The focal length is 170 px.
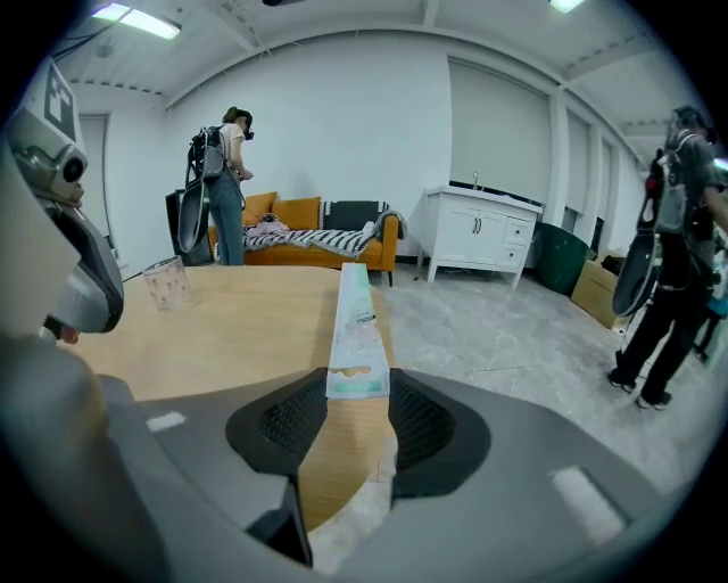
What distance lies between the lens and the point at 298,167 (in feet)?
5.129

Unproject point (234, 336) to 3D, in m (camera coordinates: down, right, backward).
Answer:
(0.068, -0.171, -0.200)

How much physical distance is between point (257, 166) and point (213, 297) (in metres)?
2.087

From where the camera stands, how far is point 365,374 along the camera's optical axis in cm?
10.8

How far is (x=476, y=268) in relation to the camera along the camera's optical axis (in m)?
1.365

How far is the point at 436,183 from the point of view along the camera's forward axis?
1.504m

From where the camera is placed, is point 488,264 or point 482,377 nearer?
point 482,377

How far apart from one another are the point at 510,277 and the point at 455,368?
1636 millimetres

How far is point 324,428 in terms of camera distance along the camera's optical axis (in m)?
0.113

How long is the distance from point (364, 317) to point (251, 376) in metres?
0.135

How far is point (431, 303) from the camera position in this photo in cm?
114.7

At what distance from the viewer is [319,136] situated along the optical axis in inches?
55.44

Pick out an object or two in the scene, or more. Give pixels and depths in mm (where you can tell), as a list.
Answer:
- white cabinet (479,233): 1236 mm
- black-and-white striped blanket (330,238): 1230 mm
- orange sofa (303,215): 1567 mm
- cardboard box (598,289)

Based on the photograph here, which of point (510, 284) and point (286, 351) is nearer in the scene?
point (286, 351)

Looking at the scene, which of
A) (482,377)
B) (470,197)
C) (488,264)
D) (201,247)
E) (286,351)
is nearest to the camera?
(286,351)

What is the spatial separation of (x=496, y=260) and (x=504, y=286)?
1.068 feet

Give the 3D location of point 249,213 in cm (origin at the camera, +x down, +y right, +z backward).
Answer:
(-76.3, -115.8, -154.3)

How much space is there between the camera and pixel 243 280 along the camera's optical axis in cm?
36.0
